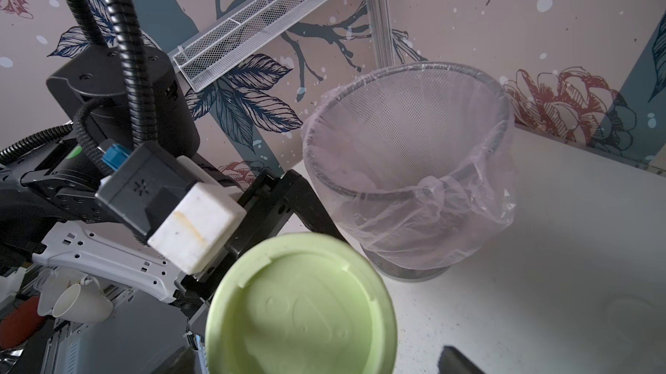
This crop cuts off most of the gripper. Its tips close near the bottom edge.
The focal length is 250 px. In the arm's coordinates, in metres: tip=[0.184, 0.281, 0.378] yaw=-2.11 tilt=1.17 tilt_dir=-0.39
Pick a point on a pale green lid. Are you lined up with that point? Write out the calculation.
Pale green lid: at (302, 328)
Spot straight below the gripper: (324, 364)
Offset right in the image: about -0.007 m
Offset up in the image: about 0.012 m
Image right, in the arm's axes = (cos(yaw), sin(yaw)) = (cos(-2.11), sin(-2.11)) = (-0.513, -0.858)
Image up, in the arm's axes = (-sin(yaw), cos(yaw)) = (0.858, -0.513)
Move = offset right * image right + offset up * image up = -0.007 * (-0.513, -0.858) + 0.012 * (0.858, -0.513) = (0.014, 0.000) m
New position = tip + move = (0.184, 0.281) + (0.014, 0.000) = (0.198, 0.281) m
Length of the move = sqrt(0.014^2 + 0.000^2) = 0.014 m
Lined up (within 0.02 m)? 0.014 < 0.02, so yes
